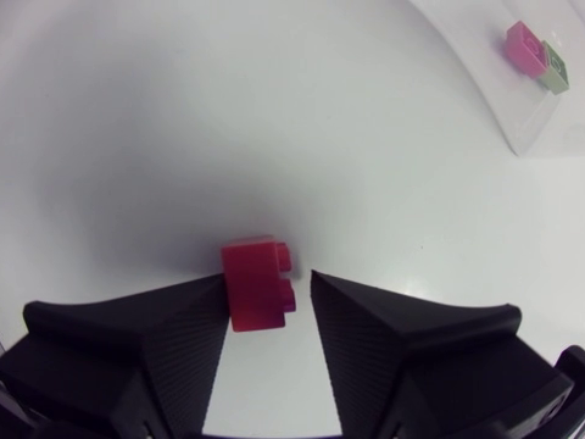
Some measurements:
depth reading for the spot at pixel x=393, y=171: 12.8 centimetres.
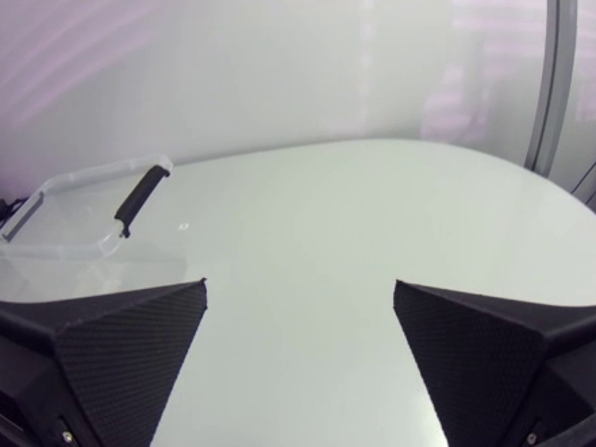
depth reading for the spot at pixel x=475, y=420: 5.2 centimetres.
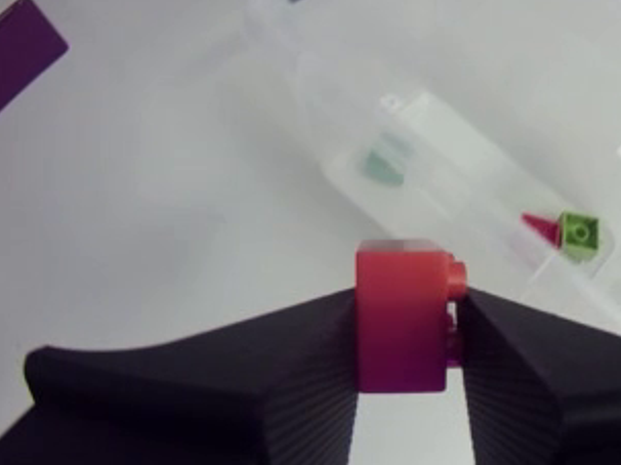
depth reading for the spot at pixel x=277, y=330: 7.3 centimetres.
